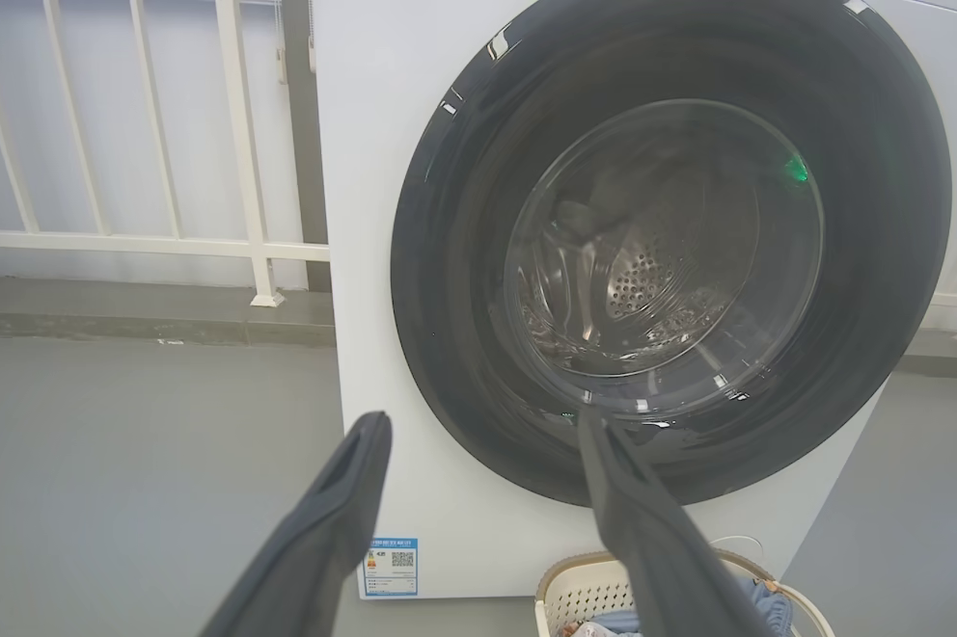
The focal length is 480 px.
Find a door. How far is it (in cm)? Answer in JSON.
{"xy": [450, 319], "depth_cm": 40.0}
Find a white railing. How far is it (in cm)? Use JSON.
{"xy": [103, 240], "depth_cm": 105.7}
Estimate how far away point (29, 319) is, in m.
1.067
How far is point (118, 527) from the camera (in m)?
0.668
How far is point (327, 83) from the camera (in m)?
0.325
